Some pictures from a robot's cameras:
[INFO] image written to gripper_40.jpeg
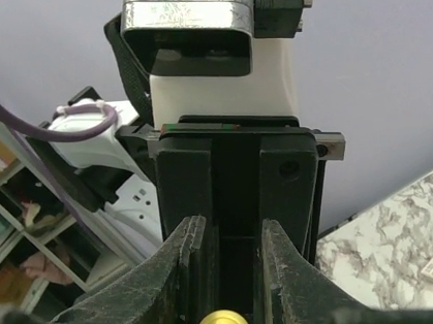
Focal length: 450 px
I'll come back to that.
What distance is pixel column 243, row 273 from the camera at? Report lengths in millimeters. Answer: 196
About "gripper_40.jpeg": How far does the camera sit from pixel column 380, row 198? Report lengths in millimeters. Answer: 808
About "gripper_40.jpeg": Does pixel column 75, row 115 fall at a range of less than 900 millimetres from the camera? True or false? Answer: True
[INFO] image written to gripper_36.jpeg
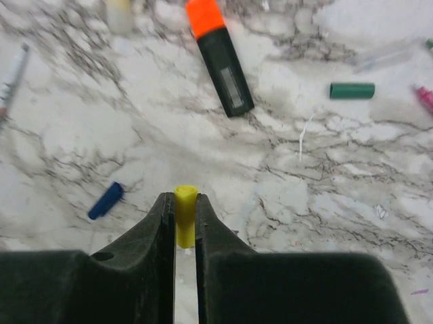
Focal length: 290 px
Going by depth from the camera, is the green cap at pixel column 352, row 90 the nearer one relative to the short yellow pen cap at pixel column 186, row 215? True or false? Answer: False
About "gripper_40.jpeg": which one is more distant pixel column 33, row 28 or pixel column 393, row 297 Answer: pixel column 33, row 28
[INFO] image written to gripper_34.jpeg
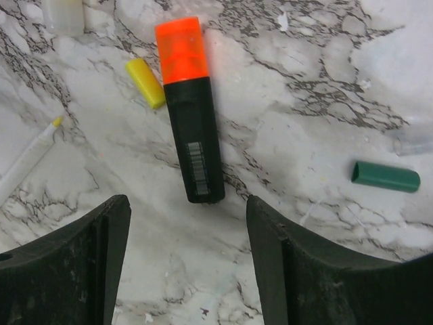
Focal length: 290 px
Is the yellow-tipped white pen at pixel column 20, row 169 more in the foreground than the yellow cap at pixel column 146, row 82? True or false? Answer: False
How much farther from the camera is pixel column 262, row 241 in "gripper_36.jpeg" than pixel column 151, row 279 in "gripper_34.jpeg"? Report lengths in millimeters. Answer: 37
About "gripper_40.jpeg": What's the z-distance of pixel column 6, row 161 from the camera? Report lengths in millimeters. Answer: 2262
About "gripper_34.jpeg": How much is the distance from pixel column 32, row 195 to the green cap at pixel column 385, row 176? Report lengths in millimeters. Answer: 240
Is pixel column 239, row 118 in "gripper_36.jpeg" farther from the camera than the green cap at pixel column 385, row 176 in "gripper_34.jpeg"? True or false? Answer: True
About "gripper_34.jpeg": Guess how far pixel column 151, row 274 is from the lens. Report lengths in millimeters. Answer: 212
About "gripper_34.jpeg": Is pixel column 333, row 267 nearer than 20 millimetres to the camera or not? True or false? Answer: False
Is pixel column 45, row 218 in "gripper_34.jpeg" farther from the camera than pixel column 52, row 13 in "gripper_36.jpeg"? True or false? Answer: False
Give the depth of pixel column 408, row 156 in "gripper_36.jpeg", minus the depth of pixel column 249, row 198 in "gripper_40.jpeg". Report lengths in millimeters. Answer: 51
